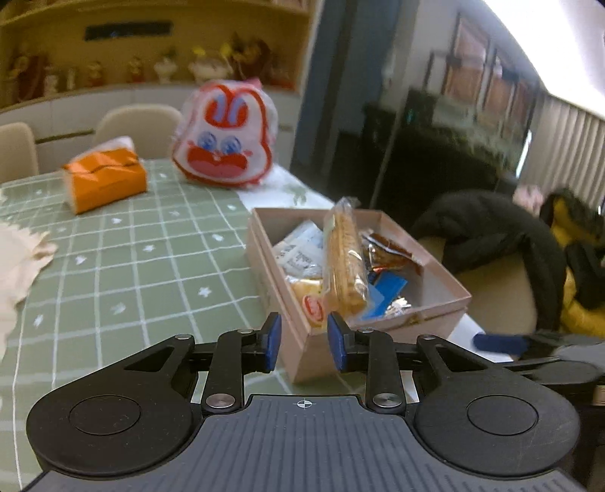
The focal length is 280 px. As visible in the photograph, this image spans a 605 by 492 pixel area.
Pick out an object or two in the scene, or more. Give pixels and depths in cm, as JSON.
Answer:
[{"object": "long cracker pack", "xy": [342, 261], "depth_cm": 24.4}, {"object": "desk", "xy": [125, 265], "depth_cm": 29.7}]

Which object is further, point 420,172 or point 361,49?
point 361,49

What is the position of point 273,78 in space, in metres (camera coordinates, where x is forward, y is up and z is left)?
(1.373, 0.957, 0.156)

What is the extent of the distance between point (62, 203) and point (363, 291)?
1.731 ft

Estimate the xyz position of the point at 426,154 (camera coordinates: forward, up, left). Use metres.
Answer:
(1.907, 0.712, -0.941)

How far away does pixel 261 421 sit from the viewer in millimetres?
53

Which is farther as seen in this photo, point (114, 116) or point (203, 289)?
point (114, 116)

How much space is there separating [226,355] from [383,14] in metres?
3.045

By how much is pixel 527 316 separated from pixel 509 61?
356.1 cm

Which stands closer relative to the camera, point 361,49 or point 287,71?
point 287,71

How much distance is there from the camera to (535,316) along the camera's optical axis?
0.421 meters

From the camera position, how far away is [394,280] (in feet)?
1.012

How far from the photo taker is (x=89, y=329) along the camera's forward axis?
209mm

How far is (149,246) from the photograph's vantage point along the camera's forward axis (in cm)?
33.9

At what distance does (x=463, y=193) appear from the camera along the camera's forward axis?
2.119 feet

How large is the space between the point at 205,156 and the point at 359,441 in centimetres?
54.0

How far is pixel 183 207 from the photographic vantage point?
1.443 feet

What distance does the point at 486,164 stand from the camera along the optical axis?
4.884ft
